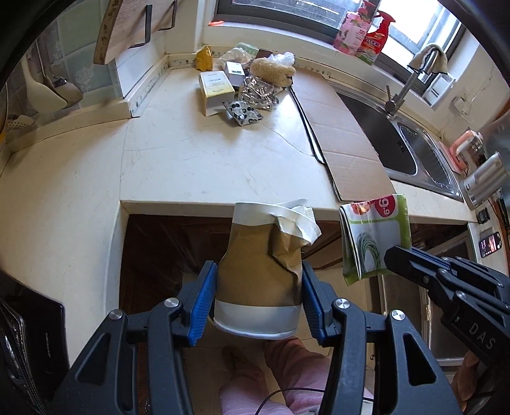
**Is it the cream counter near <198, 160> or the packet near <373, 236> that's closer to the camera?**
packet

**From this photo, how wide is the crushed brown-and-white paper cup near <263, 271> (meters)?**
0.046

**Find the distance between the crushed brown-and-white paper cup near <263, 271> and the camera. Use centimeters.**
10.5

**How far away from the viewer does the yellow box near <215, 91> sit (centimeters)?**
29.0

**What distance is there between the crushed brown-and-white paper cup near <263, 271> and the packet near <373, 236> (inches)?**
3.5

